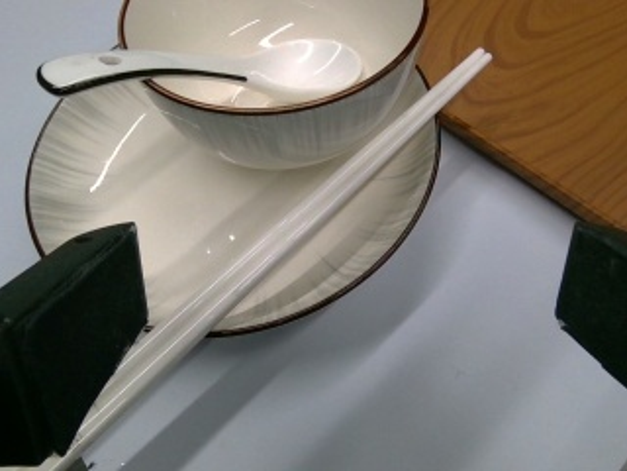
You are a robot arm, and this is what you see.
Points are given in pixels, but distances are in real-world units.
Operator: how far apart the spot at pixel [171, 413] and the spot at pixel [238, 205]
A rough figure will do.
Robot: approx. 92 millimetres
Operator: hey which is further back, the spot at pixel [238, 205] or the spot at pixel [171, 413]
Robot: the spot at pixel [238, 205]
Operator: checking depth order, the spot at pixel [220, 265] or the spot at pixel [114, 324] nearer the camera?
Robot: the spot at pixel [114, 324]
